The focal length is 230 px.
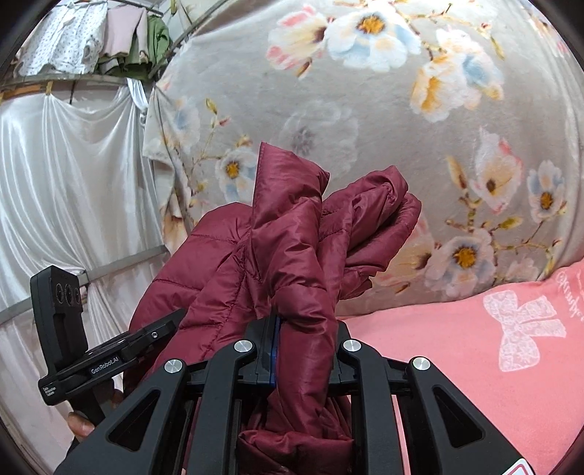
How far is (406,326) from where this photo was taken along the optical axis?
502 millimetres

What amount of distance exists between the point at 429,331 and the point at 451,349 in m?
0.088

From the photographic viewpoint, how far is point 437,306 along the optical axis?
521mm

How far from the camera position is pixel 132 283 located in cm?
58.5

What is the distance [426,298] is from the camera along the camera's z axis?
0.545m

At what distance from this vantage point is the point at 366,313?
0.637 meters

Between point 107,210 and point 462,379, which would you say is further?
point 107,210

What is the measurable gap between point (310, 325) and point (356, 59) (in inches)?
20.76

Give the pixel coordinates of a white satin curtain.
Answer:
(73,184)

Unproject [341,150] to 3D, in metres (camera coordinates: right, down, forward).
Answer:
(0.106, -0.188, 0.457)

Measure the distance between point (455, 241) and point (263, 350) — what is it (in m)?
0.549

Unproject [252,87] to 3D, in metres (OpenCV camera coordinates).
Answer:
(-0.102, -0.381, 0.480)

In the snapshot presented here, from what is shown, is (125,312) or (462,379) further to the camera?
(125,312)

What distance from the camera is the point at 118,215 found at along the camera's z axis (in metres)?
0.581

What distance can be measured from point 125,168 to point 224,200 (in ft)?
1.387

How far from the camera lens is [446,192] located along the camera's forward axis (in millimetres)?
413

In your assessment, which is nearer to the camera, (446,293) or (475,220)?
(475,220)

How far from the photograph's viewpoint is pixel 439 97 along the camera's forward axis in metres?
0.341
